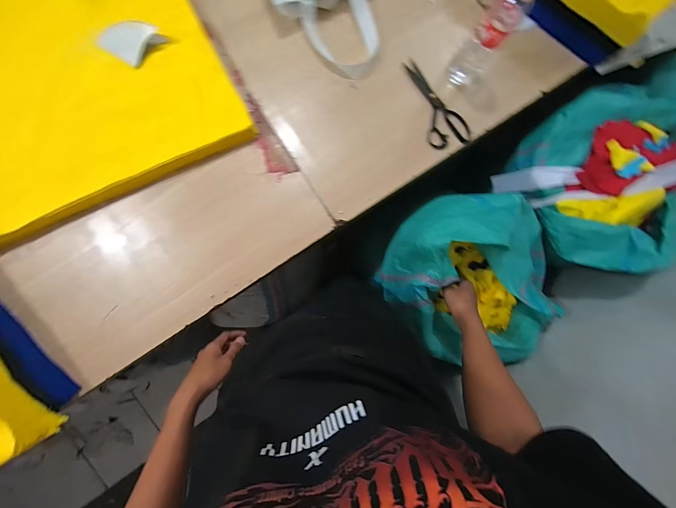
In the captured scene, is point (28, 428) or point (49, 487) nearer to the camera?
point (28, 428)

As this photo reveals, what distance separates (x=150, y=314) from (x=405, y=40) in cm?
80.1

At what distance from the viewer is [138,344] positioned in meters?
0.59

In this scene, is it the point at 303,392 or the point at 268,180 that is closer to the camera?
the point at 303,392

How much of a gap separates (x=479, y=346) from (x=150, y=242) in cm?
64.8

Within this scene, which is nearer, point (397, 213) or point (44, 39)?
point (44, 39)

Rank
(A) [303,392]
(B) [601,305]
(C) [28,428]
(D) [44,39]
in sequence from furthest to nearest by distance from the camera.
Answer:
1. (B) [601,305]
2. (D) [44,39]
3. (C) [28,428]
4. (A) [303,392]

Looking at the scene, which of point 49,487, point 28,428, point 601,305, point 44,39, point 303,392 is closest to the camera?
point 303,392

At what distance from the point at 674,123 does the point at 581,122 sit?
21.8 cm

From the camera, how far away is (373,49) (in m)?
0.65

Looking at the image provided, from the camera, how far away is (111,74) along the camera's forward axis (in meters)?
0.56

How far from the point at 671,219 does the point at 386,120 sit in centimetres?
69.8

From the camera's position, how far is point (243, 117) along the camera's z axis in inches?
23.01

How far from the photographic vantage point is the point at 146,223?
0.59m

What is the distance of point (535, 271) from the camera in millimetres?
791

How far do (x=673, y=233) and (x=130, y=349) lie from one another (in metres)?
1.19

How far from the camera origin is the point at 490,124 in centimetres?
68.6

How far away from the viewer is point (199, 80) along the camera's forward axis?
57.5cm

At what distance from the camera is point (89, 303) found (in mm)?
580

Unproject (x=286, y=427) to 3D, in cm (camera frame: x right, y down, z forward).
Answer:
(-5.0, 17.0, 29.4)

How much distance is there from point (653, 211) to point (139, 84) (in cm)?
116.1

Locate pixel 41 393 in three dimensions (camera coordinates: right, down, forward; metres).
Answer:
(-0.511, 0.241, 0.517)

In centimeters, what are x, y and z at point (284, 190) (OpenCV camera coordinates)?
(-11.4, -13.5, 64.1)
